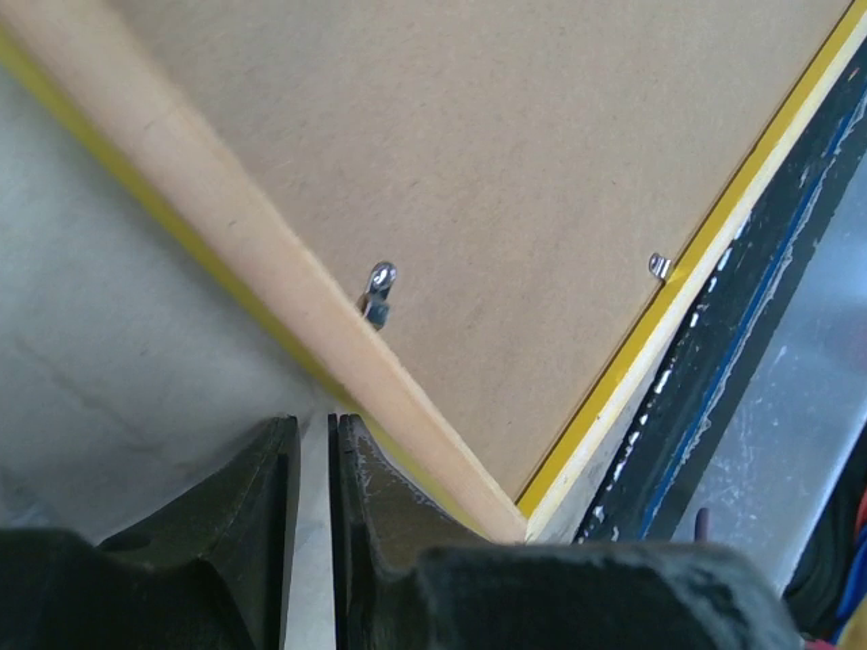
1. What's the horizontal offset of the brown backing board seen at (492, 142) from the tool tip in this view? Tell me briefly.
0.049 m to the right, approximately.
2. How far ahead along the tool axis is the brown backing board seen at (492, 142) from the TCP? Tell me briefly.
Approx. 0.071 m.
